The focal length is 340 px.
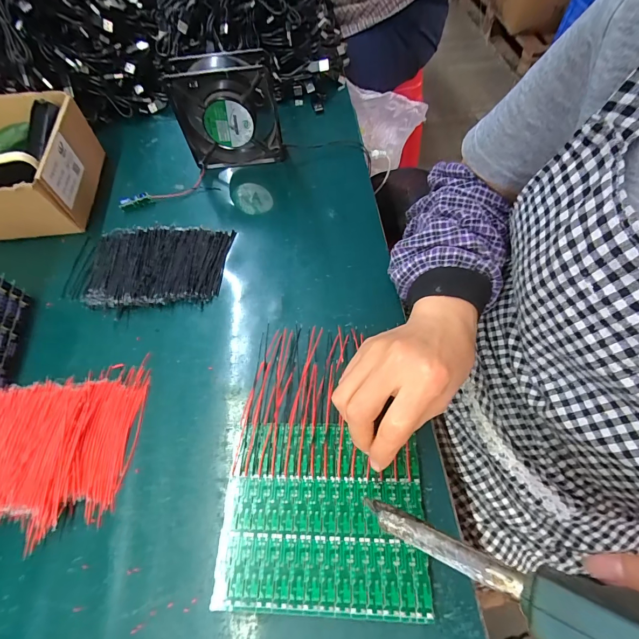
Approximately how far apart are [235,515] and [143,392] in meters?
0.148

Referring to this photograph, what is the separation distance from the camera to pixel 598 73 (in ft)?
0.638

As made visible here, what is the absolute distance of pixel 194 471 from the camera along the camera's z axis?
295mm

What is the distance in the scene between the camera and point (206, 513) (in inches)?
10.92

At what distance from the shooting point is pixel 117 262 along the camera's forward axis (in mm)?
387

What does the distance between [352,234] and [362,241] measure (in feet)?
0.052

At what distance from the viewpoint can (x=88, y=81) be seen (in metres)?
0.489

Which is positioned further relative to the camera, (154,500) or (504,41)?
(504,41)

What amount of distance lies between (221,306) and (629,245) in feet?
1.089

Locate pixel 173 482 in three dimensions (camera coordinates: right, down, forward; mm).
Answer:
(-125, 139, 292)

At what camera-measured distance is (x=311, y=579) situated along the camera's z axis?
9.45 inches

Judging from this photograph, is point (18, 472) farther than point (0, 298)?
No

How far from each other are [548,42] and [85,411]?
7.216ft

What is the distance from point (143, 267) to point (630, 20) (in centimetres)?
42.6

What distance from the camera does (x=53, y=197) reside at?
385 mm

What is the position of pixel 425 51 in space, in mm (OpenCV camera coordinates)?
(284, -715, 913)

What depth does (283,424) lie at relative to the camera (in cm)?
29.4

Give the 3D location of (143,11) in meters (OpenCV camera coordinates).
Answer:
(-0.285, -0.497, 0.551)

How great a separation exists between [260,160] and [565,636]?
1.709 feet

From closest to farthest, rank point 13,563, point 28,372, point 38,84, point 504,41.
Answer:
point 13,563 < point 28,372 < point 38,84 < point 504,41

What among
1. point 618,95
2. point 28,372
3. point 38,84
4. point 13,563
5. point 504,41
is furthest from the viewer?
point 504,41

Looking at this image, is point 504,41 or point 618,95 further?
point 504,41

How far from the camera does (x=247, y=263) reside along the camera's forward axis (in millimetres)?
395
